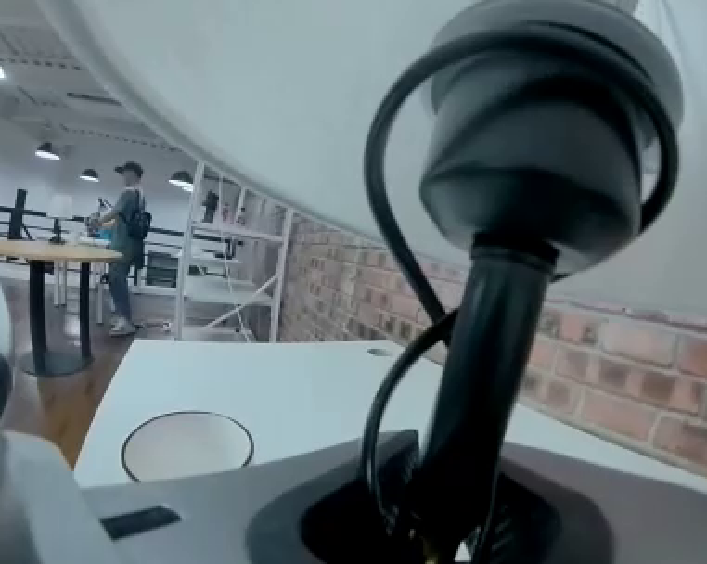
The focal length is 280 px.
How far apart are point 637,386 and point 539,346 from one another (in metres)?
0.177

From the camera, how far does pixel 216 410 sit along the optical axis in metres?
0.346

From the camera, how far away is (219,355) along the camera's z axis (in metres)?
0.525

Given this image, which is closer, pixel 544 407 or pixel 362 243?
pixel 544 407

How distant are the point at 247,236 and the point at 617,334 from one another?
5.920ft

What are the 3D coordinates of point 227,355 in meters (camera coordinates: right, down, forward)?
(-0.244, 0.135, 0.529)

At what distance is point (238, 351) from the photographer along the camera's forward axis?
55.6cm

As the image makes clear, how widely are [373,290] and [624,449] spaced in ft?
2.508

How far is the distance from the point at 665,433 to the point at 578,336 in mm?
202

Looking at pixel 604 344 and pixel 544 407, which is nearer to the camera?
pixel 604 344

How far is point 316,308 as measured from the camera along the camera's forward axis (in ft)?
4.401

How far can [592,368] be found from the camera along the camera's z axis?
313 mm

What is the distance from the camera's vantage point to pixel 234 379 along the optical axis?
0.440m

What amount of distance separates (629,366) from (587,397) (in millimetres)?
87

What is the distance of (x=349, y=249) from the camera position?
1.094 metres

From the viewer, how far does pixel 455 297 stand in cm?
59.3

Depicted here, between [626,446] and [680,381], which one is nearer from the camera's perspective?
[680,381]

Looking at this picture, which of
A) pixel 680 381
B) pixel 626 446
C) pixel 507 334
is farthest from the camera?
pixel 626 446

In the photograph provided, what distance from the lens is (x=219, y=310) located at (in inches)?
96.97

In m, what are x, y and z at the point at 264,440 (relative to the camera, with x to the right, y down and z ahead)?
(-0.110, 0.178, 0.303)

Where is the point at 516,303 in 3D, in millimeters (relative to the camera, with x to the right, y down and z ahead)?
(36, 5, 54)

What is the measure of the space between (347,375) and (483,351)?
48.6 cm

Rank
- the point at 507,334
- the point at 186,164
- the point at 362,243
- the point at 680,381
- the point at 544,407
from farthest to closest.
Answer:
the point at 186,164 → the point at 362,243 → the point at 544,407 → the point at 680,381 → the point at 507,334
